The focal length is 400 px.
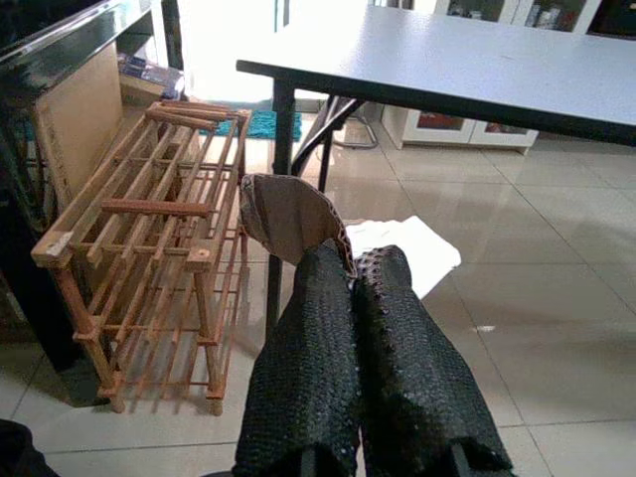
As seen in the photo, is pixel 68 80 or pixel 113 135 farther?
pixel 113 135

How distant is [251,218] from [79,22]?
74.1 cm

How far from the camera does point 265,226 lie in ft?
0.43

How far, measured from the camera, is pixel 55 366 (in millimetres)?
720

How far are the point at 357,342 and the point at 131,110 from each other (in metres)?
1.15

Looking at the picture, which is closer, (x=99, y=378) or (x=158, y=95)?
(x=99, y=378)

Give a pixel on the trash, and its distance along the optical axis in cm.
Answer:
[297,218], 11.9 cm

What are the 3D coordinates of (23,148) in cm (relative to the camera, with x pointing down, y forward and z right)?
(-11.6, 52.9, -39.4)

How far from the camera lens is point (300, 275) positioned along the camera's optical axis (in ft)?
0.26

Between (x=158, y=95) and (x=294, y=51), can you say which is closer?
(x=294, y=51)

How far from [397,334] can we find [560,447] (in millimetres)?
1027

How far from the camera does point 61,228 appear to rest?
1.921 ft

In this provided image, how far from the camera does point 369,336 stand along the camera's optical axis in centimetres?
6.4

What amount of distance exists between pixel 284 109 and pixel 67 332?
1.707 feet

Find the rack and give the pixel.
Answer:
(149, 268)

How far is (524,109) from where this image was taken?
0.48 metres

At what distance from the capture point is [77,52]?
0.66 meters

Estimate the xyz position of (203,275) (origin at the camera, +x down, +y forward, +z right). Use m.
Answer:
(0.061, 0.600, -0.173)

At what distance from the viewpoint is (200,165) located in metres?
0.78
